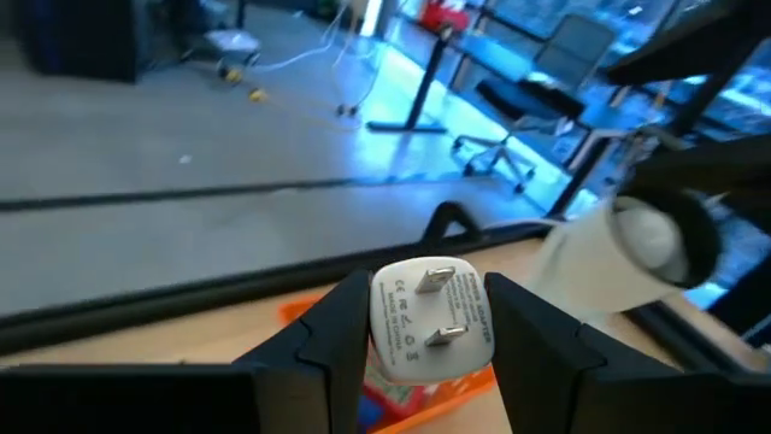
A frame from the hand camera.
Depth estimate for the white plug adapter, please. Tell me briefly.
The camera sees the white plug adapter at a depth of 9.1 cm.
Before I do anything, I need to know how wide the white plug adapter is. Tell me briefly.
To grasp the white plug adapter, the gripper must open about 2.9 cm.
